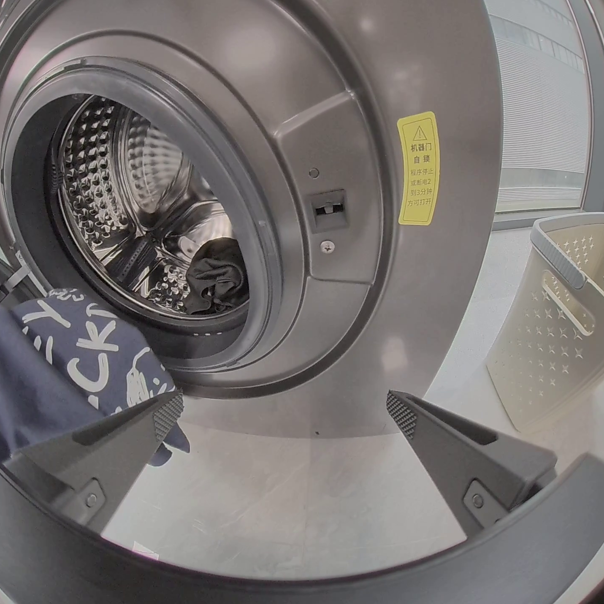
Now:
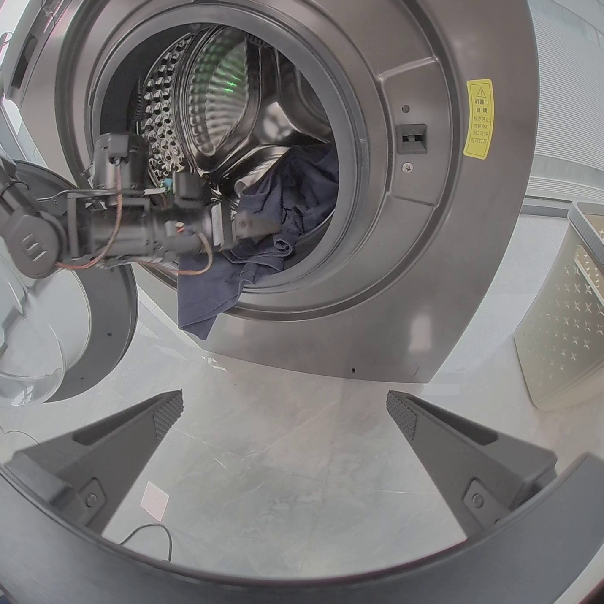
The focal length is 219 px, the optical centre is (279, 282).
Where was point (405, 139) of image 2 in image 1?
[320, 212]
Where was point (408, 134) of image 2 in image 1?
[323, 205]
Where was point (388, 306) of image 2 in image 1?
[335, 382]
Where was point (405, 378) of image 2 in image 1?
[375, 430]
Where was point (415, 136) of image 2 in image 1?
[332, 206]
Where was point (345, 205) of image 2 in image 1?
[259, 293]
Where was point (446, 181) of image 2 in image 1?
[380, 257]
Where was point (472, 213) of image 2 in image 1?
[418, 287]
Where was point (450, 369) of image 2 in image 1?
hidden
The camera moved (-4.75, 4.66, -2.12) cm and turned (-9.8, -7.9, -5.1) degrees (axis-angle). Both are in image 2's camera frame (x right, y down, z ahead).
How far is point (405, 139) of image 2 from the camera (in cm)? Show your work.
Same point in image 1: (320, 212)
Lens distortion: too large to triangulate
Estimated depth ≈ 12.3 cm
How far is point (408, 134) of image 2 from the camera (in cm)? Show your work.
Same point in image 1: (323, 205)
Lens distortion: too large to triangulate
Estimated depth ≈ 12.0 cm
